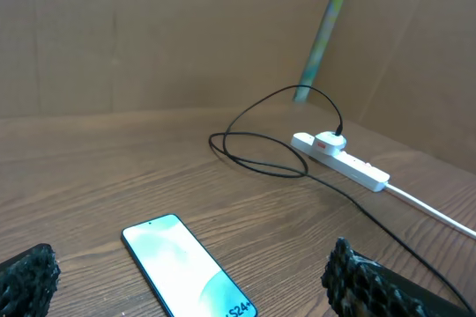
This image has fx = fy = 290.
- Project the fingertip-to-phone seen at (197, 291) vector onto the approach axis: how long is it?
Options: 7.0 inches | 4.8 inches
- 4.8 inches
- Please report the up or down distance, in the wrist camera image, between the gripper's pointing line and the phone.
Options: down 6.5 inches | up 6.5 inches
- down 6.5 inches
